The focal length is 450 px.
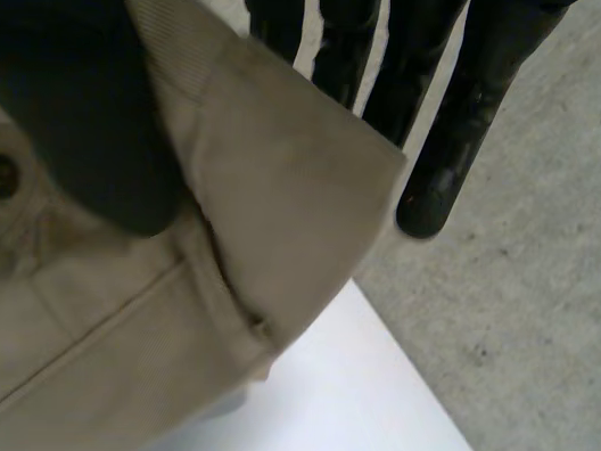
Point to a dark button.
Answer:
(0,177)

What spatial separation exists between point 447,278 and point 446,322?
0.05 metres

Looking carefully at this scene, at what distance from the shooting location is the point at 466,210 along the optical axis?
548 mm

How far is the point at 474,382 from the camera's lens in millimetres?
520

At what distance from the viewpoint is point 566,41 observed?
51.5 cm

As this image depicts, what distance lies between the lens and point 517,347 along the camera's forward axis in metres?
0.50

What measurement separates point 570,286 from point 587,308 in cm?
2.6

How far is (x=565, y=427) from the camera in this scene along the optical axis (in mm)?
472

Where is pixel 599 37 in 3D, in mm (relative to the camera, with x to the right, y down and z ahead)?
(322, -203, 500)

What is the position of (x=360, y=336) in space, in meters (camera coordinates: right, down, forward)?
(0.067, 0.126, 0.511)

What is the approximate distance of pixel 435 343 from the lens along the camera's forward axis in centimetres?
54.7

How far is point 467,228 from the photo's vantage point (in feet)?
1.79

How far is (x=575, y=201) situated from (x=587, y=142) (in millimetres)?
64

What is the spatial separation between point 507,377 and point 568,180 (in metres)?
0.23

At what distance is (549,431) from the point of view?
47.8cm
